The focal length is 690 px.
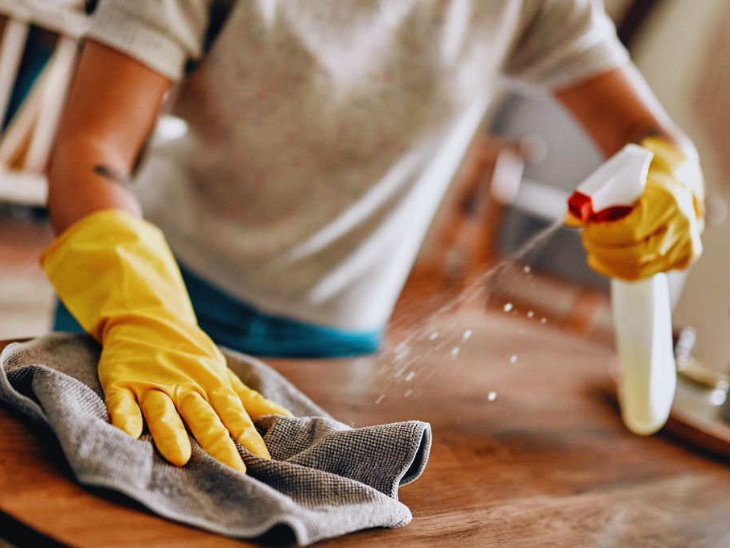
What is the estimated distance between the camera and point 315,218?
3.33 ft

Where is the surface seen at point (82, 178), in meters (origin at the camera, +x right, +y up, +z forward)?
(-0.31, 0.10, 0.75)

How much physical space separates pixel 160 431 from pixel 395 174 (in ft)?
2.08

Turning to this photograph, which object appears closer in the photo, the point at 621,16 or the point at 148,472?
the point at 148,472

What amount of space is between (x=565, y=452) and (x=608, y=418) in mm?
236

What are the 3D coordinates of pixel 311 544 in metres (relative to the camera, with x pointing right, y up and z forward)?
(-0.03, -0.18, 0.45)

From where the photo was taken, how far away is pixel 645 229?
0.75m

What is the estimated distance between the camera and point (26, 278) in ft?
7.77

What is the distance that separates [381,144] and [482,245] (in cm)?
237

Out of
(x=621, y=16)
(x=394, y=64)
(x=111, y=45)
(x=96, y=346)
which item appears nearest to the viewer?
(x=96, y=346)

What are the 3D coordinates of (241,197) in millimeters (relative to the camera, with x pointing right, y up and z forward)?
(-178, 111, 993)

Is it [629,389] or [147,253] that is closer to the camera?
[147,253]

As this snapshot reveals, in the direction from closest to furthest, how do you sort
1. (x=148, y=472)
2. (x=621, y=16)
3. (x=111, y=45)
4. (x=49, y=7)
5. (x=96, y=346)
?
(x=148, y=472) < (x=96, y=346) < (x=111, y=45) < (x=49, y=7) < (x=621, y=16)

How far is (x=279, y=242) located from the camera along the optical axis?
100 centimetres

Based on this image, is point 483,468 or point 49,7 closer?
point 483,468

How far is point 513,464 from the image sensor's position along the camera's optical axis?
763mm

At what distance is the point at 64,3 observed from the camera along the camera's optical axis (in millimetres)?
2587

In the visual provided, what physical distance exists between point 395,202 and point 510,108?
331cm

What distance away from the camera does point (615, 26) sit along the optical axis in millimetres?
3518

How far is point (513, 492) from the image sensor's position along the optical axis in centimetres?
69

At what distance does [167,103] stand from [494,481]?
150 centimetres

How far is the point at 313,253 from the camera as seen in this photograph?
104cm

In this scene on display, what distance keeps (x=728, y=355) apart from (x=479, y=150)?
1.44 m
